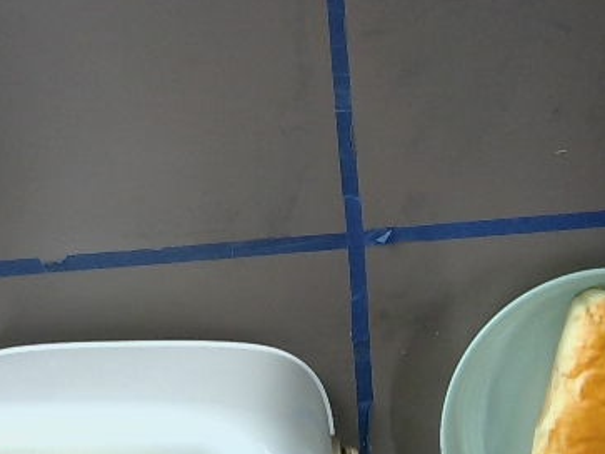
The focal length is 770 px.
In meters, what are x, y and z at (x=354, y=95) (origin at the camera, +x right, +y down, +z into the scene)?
(0.030, -0.077, 0.456)

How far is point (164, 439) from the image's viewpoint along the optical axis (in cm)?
31.8

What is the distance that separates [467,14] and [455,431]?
246 millimetres

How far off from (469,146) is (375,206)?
0.215 ft

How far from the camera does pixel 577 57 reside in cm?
45.2

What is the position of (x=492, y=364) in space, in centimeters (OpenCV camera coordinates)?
(11.4, 8.3, 45.9)

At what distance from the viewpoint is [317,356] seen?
469 millimetres

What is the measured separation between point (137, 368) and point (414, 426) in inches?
6.89

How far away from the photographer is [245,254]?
465 millimetres

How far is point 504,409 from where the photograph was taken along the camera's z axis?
0.466 meters

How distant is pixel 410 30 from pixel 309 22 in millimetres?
59

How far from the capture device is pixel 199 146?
46.0cm

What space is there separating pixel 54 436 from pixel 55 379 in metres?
0.070

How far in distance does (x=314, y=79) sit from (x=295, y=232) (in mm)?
91

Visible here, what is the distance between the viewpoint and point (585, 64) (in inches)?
17.79

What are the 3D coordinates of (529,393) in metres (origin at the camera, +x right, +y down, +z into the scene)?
(0.138, 0.101, 0.465)

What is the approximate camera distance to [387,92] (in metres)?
0.455

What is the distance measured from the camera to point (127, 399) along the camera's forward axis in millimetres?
352
